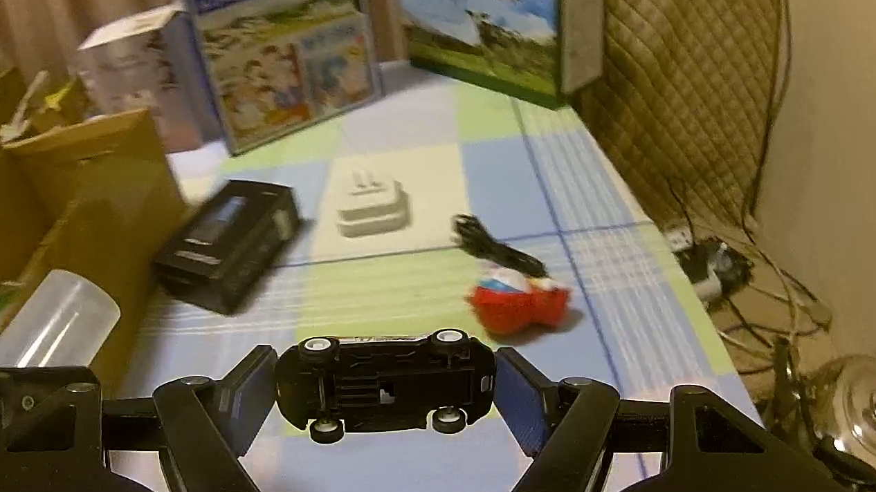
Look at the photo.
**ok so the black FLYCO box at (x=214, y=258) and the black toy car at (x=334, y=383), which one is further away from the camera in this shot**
black FLYCO box

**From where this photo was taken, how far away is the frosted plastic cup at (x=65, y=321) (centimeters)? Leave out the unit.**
17.7

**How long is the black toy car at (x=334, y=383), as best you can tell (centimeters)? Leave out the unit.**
5.6

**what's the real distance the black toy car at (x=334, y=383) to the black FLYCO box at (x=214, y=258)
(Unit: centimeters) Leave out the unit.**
30.6

